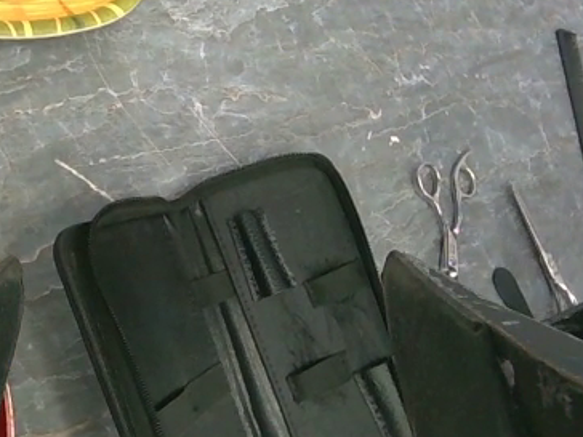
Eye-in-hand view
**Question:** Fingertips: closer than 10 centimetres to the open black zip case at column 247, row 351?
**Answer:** No.

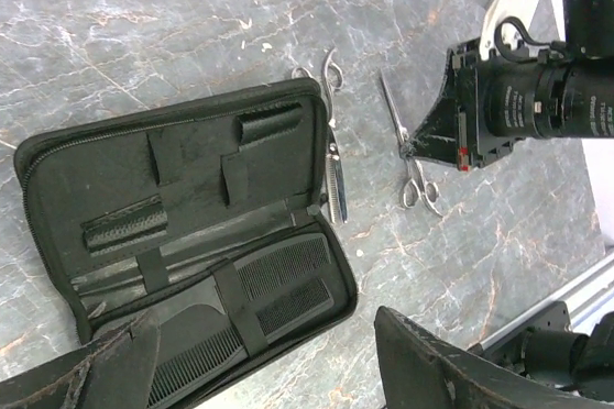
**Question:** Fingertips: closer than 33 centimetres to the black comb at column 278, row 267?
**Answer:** Yes.

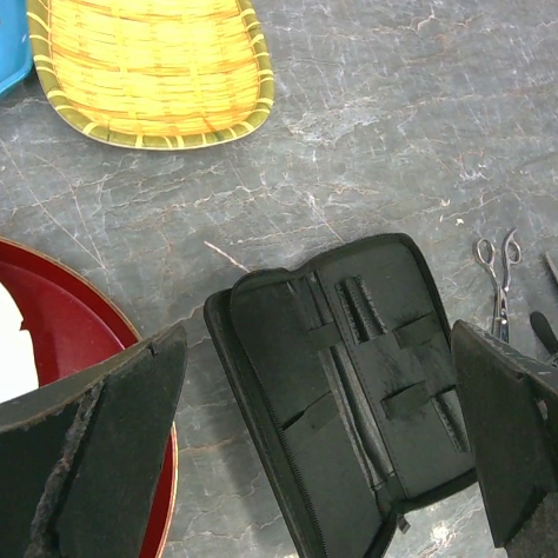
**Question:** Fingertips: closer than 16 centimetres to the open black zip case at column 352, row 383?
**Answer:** No.

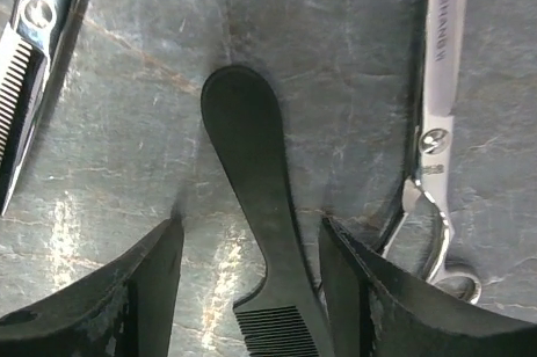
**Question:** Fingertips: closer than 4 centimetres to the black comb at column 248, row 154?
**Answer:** Yes.

